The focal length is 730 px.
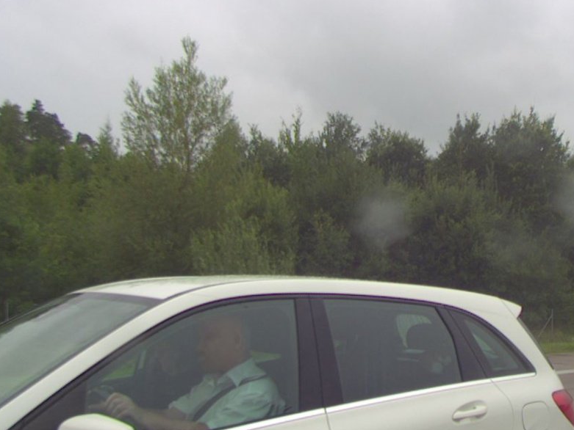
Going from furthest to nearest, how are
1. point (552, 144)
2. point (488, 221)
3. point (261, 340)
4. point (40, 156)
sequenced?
point (40, 156) > point (552, 144) > point (488, 221) > point (261, 340)

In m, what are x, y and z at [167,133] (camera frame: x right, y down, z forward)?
(-3.83, -2.52, 24.89)

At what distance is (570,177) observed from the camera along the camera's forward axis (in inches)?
1876

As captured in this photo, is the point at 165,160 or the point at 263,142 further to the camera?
the point at 263,142

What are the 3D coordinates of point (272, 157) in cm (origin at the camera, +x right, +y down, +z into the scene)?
(-86, -382, 5177)

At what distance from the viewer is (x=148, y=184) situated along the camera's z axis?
2450 centimetres

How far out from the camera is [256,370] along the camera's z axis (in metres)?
3.94

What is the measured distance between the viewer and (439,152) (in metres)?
50.7

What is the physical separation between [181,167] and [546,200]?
105 ft

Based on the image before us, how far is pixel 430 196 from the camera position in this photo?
3896 centimetres

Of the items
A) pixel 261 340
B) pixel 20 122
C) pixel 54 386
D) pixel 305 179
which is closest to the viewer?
pixel 261 340

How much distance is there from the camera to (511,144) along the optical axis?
158 feet

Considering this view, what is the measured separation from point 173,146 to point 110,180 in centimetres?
244

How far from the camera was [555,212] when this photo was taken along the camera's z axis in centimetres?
4959

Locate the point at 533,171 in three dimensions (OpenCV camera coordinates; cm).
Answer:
(1709, -299, 4949)

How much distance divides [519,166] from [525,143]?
1.54m

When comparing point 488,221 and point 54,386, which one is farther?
point 488,221

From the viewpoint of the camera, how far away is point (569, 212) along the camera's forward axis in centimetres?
4755

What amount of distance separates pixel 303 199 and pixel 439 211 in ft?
27.0

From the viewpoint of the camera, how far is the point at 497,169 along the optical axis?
48.8 metres

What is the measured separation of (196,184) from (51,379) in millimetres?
20479

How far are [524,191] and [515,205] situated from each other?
1.51 meters

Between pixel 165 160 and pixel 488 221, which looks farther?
pixel 488 221
